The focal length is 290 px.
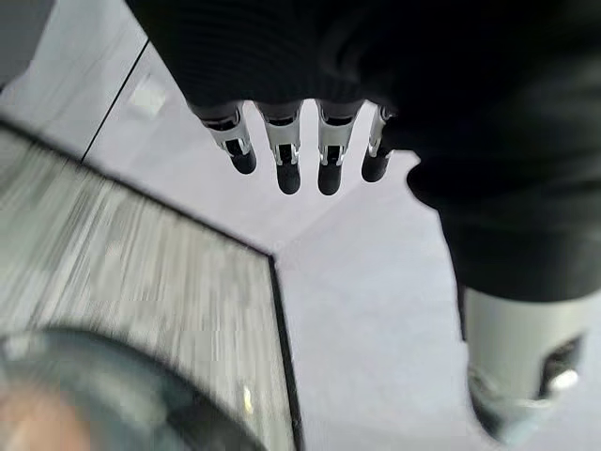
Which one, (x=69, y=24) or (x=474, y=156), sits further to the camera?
(x=69, y=24)

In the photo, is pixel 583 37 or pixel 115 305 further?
pixel 115 305

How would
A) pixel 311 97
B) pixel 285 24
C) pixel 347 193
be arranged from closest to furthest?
pixel 285 24 < pixel 311 97 < pixel 347 193

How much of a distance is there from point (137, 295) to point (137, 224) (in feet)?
0.76

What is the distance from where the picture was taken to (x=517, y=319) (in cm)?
6.0

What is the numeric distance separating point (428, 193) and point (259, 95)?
0.176 feet

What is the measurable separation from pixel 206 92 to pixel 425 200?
0.07 meters

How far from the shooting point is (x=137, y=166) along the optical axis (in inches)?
35.06

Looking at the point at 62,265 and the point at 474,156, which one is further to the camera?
the point at 62,265

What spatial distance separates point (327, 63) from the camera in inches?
2.56

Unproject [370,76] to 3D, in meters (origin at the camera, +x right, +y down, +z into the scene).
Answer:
(0.013, -0.035, 0.061)

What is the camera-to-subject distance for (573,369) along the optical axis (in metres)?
0.07

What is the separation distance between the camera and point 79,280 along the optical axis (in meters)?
0.66

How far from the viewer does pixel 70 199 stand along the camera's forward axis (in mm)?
745

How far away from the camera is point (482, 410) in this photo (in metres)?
0.08

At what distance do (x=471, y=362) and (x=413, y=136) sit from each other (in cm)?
5.8

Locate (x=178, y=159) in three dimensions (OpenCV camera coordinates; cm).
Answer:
(-39.6, -26.2, 90.1)

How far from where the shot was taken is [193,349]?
2.533ft

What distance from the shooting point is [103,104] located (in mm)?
746

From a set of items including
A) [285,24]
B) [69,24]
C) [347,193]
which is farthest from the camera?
[347,193]

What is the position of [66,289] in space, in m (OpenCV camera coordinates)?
(-0.519, 0.099, 0.628)

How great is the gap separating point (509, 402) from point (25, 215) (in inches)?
35.28

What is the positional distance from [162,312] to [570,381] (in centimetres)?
83.5
